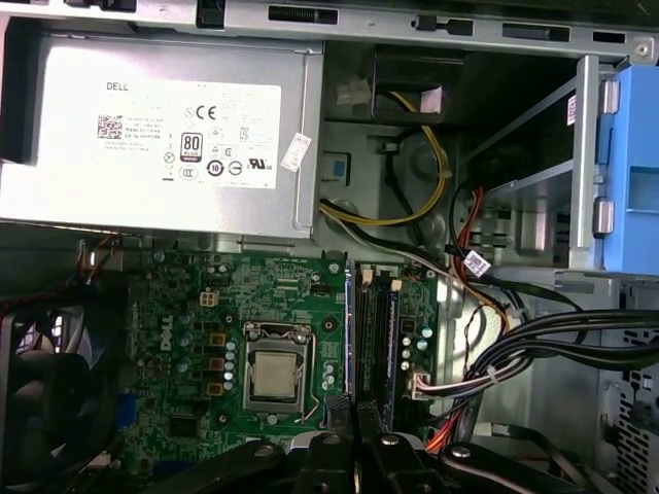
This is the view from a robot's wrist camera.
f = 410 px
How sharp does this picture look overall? Fairly clear, slightly soft
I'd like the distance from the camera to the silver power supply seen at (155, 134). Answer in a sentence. It's about 16.6 cm away.
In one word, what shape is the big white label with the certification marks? Rectangular
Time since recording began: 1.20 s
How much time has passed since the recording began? 1.20 s have passed since the recording began.
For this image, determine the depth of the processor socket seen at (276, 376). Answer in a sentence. That's 30.0 cm.
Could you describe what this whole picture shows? This is a view down into an open Dell desktop computer case. A silver power supply sits at the upper left, a green motherboard lies below it with a fan at its left, and bundles of cables run across the right side near a blue plastic part. Dark gripper fingers reach in from the bottom edge over the memory slots.
